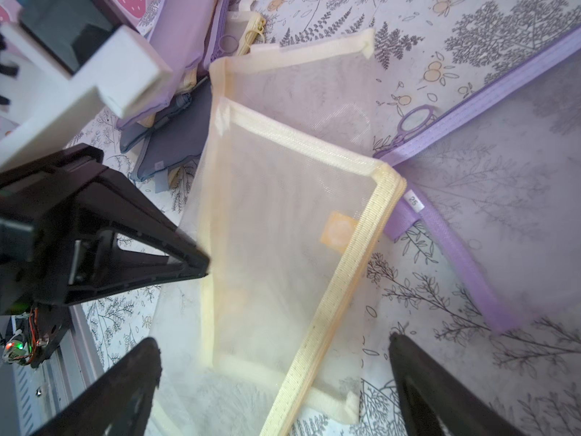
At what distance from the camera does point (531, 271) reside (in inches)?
5.50

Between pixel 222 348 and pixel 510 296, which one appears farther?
pixel 222 348

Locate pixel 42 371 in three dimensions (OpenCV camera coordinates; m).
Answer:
(-0.303, 0.174, 0.279)

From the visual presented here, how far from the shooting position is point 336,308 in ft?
0.476

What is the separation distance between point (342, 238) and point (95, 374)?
0.293 m

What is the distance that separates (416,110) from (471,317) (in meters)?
0.133

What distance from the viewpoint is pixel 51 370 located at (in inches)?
10.90

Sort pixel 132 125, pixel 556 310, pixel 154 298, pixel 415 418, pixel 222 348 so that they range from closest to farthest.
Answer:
pixel 415 418
pixel 556 310
pixel 222 348
pixel 154 298
pixel 132 125

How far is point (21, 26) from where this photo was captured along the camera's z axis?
93 millimetres

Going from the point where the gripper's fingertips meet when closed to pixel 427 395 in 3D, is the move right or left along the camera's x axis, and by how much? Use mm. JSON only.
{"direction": "right", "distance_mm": 48}

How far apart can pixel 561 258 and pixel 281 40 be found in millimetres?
283

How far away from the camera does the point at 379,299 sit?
0.538ft

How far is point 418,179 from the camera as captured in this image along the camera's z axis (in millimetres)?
174

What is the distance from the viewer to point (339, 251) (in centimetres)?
17.3

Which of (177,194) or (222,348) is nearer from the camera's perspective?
(222,348)

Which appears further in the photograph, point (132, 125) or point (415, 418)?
point (132, 125)

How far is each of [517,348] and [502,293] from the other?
0.025 metres

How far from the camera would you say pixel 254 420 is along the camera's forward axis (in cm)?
17.4

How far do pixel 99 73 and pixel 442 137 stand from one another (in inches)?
7.98

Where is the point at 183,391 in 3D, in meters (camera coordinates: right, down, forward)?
(-0.091, 0.136, 0.203)

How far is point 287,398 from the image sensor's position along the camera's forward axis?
0.146 m

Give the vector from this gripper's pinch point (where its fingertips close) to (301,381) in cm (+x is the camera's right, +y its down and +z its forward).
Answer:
(1.2, 4.0, 5.0)

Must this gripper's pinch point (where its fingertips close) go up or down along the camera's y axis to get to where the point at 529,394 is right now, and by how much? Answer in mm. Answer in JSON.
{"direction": "down", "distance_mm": 30}

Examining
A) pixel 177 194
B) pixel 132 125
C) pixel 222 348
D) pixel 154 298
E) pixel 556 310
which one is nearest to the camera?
pixel 556 310

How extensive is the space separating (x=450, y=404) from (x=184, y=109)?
1.097 ft

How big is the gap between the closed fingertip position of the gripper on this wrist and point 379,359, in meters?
0.090

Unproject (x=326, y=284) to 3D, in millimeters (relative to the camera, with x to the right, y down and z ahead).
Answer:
(25, 44, 175)
